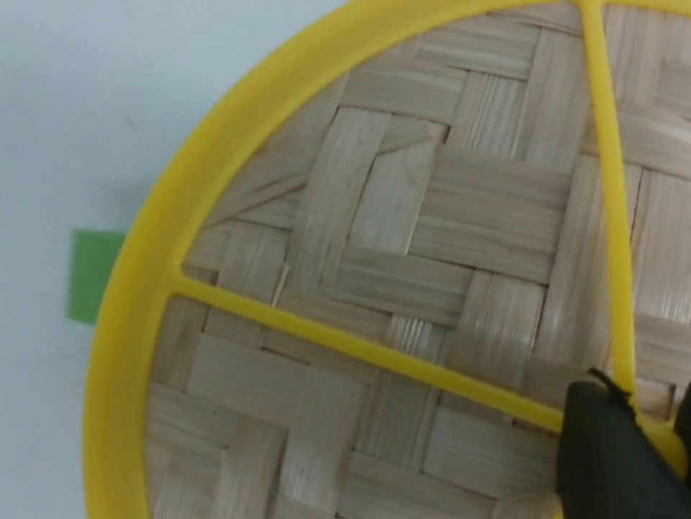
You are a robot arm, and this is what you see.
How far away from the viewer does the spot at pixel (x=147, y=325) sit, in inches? 6.1 in.
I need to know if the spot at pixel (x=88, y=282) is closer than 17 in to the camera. Yes.
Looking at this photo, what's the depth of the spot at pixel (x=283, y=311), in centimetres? 14.5 cm.
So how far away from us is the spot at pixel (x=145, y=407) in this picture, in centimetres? 15.3 cm.
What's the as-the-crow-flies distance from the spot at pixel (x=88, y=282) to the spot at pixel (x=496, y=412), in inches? 8.5 in.
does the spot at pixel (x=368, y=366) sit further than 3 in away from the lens Yes.
